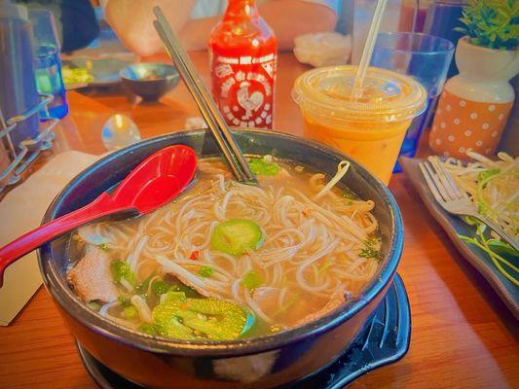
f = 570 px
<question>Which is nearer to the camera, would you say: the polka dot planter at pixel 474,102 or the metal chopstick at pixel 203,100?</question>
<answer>Should be the metal chopstick.</answer>
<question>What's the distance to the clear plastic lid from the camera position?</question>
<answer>It's 43.9cm away.</answer>
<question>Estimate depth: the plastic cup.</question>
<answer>Looks like 42.5cm.</answer>
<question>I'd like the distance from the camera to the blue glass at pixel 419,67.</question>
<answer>Approximately 51.4cm.</answer>
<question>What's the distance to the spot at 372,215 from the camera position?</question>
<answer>Close to 39.3cm.</answer>
